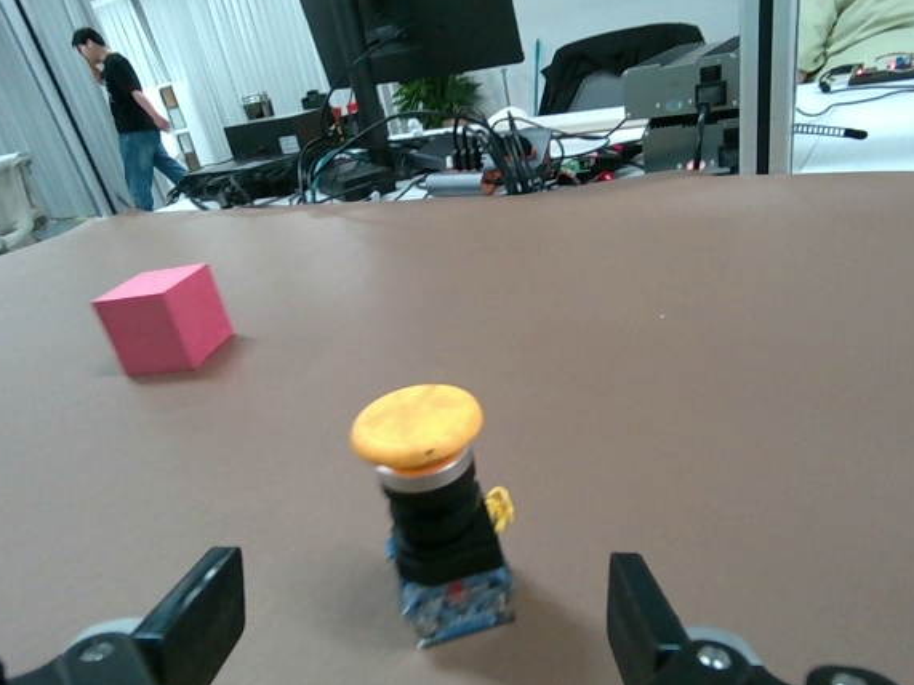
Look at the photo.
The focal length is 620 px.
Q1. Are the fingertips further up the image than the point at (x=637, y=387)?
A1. No.

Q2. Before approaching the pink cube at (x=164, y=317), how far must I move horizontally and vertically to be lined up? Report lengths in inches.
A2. Left by 8 inches, up by 2 inches.

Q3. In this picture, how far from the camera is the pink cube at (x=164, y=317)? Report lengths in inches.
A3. 16 inches.

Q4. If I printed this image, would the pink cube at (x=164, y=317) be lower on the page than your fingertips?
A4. No.

